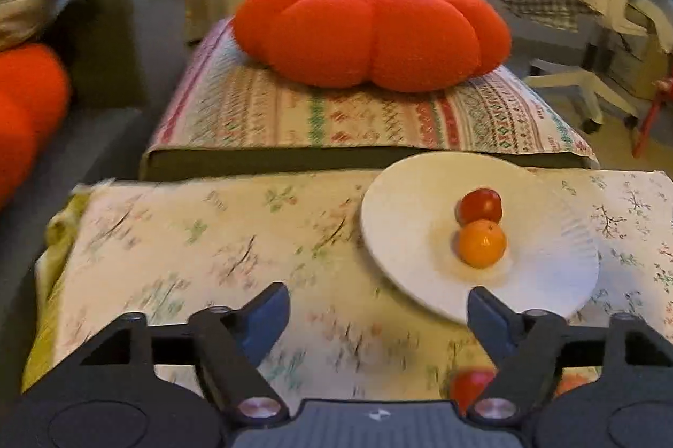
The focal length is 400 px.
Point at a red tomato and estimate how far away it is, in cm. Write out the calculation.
Position in the image: (478, 206)
Endpoints: (456, 209), (502, 204)
Size in pixels = sqrt((502 - 456)^2 + (209 - 204)^2) = 46 px
True size ≈ 4.3 cm
Distance from the camera = focal length * true size / size in pixels = 400 * 4.3 / 46 = 37.4 cm
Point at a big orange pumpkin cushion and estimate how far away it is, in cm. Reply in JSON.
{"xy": [371, 33], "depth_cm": 38.7}
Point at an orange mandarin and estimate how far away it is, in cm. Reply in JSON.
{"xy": [480, 244], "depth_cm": 32.2}
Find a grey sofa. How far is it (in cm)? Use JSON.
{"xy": [107, 60], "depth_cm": 41.4}
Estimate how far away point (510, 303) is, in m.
0.290
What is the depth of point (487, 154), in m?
0.449
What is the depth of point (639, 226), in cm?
41.6
